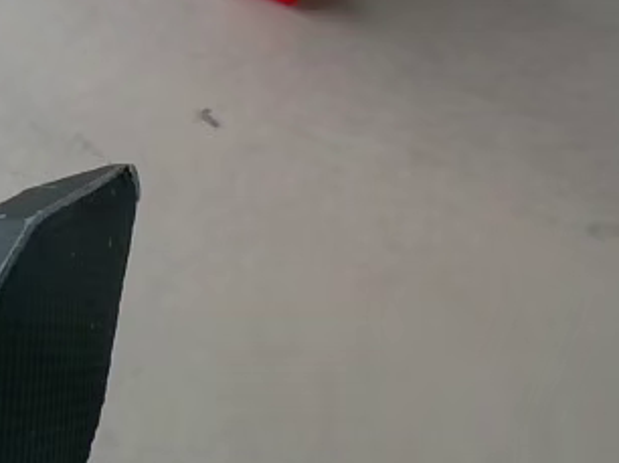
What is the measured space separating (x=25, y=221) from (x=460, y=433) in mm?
138

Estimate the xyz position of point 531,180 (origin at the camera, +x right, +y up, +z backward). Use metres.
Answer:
(0.069, 0.016, -0.247)

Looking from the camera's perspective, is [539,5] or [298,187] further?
[539,5]

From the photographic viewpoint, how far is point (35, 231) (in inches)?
2.93

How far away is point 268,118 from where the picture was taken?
0.252 m

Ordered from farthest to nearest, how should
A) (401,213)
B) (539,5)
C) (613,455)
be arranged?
(539,5) > (401,213) > (613,455)

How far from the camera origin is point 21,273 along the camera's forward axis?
7.2cm

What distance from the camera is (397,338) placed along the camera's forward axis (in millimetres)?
205

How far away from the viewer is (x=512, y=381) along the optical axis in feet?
0.654

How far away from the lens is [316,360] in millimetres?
199

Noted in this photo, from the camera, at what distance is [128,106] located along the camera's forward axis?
0.818 feet

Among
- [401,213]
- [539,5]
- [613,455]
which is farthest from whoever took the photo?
[539,5]

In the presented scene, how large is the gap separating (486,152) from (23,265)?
20.0 cm

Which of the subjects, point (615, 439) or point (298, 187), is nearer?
point (615, 439)

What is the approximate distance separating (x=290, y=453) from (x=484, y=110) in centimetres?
13.8

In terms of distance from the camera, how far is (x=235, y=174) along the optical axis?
0.772 ft

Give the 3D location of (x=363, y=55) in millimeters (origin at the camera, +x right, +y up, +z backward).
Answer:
(19, 62, -278)

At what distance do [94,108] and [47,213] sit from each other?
17.8cm

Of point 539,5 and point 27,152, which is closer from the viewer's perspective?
point 27,152

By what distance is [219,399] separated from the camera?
0.623 feet

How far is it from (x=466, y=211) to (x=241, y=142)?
71 millimetres

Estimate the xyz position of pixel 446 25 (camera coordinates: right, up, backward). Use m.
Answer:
(0.052, 0.078, -0.295)

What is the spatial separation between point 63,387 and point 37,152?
16.6cm
